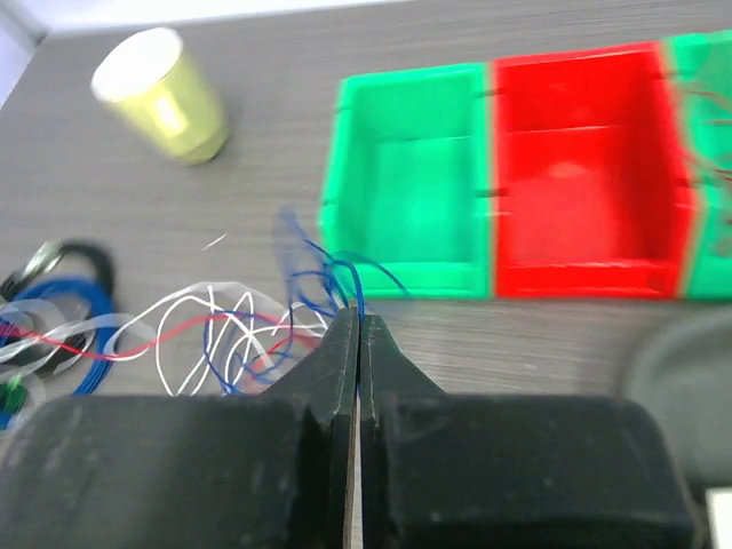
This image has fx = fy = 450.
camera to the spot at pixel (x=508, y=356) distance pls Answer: 13.0 inches.
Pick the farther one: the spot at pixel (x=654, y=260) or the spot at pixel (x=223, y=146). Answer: The spot at pixel (x=223, y=146).
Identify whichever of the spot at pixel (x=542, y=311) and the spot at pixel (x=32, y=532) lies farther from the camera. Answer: The spot at pixel (x=542, y=311).
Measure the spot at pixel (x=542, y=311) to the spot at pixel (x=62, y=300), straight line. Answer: 18.2 inches.
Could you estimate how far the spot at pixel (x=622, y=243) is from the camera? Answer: 13.5 inches.
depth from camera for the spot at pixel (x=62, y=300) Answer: 18.0 inches.
